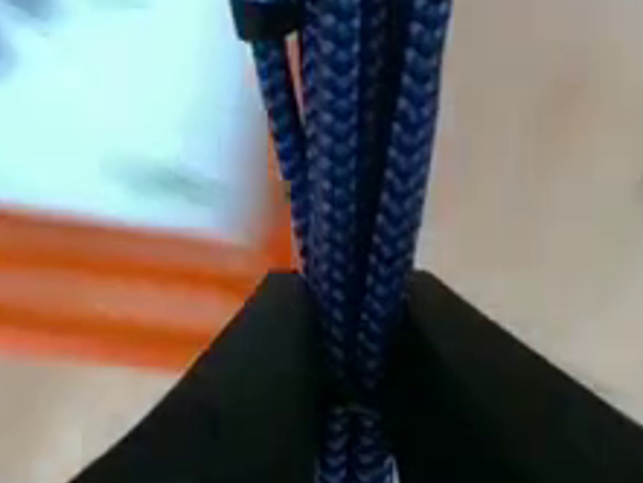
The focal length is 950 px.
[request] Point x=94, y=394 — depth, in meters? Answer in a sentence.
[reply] Point x=94, y=394 appears at a camera distance of 0.252 meters.
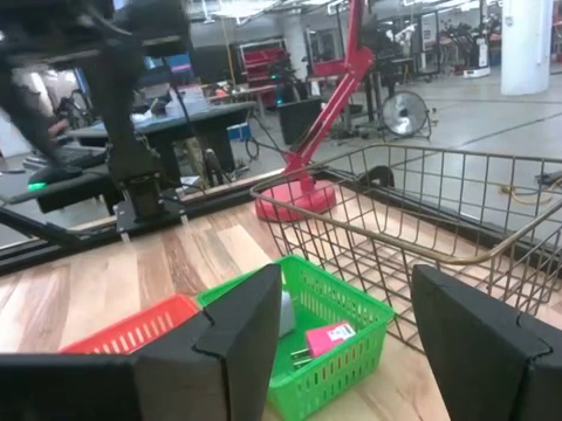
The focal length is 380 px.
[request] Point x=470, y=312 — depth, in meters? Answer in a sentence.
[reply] Point x=470, y=312 appears at a camera distance of 0.072 meters.
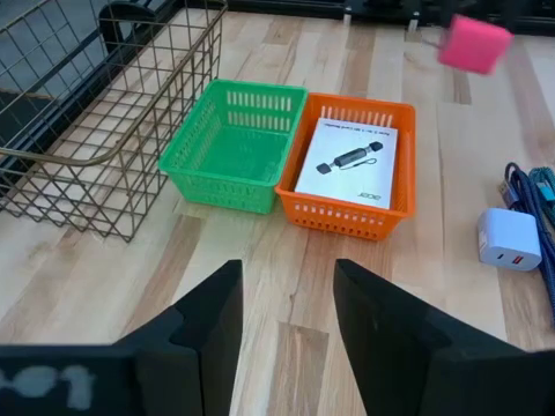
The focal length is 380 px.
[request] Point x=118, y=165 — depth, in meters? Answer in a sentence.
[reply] Point x=118, y=165 appears at a camera distance of 0.419 meters.
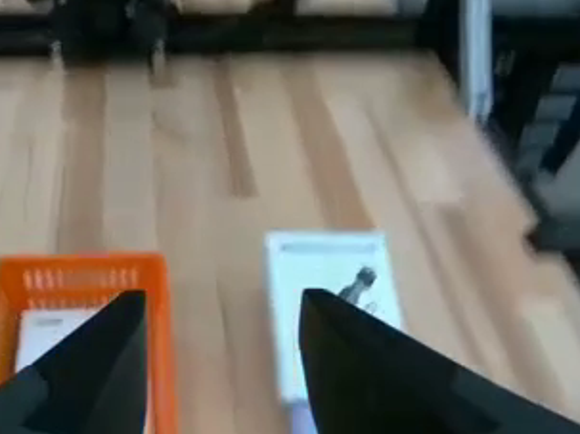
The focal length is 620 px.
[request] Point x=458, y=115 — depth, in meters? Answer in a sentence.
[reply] Point x=458, y=115 appears at a camera distance of 0.695 meters.
